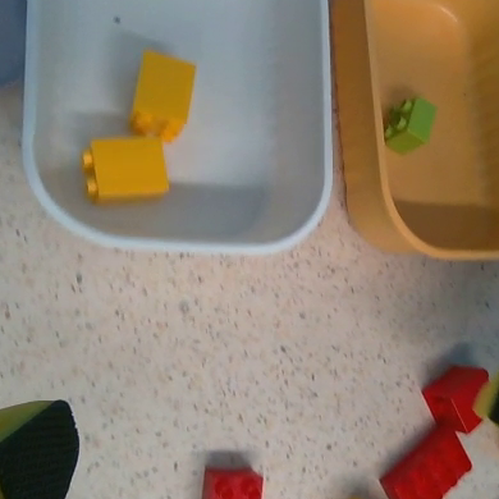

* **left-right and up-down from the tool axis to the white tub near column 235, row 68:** Left: 4.2 cm, up: 2.6 cm
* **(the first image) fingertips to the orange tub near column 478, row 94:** 41.0 cm
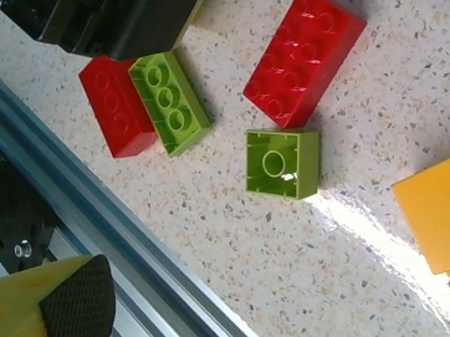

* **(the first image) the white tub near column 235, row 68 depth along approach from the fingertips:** 29.5 cm
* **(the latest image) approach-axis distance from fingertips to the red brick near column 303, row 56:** 14.6 cm
